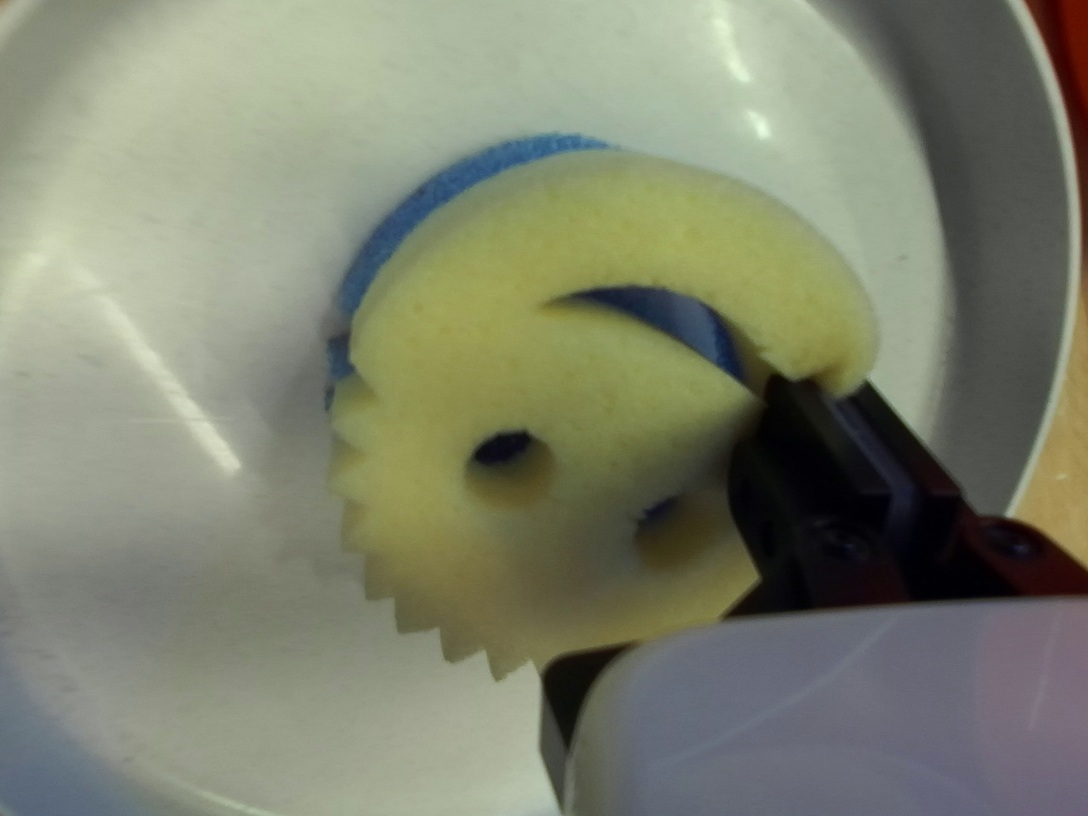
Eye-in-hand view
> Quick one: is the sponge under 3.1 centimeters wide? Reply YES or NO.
NO.
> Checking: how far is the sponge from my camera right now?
13.9 centimeters.
